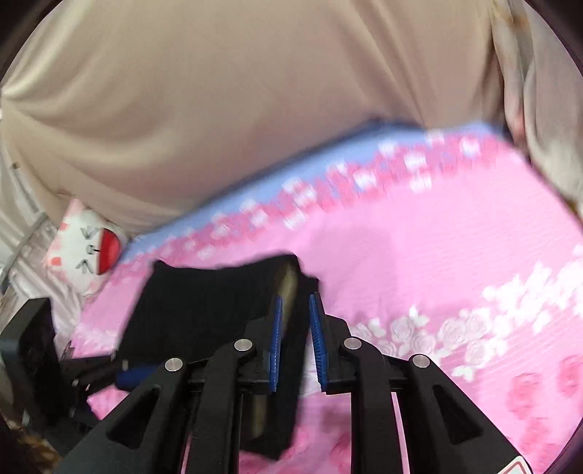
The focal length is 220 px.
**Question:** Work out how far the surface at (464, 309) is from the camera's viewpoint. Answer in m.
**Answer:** Depth: 0.145 meters.

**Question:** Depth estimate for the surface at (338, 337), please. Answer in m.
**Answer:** About 0.086 meters from the camera.

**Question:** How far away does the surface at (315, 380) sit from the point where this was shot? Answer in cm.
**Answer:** 16.5 centimeters.

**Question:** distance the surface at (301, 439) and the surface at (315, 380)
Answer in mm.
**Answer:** My estimate is 55 millimeters.

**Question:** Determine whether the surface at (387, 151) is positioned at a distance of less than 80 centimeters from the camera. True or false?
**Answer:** true

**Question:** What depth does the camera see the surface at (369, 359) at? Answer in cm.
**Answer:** Depth: 6.9 centimeters.

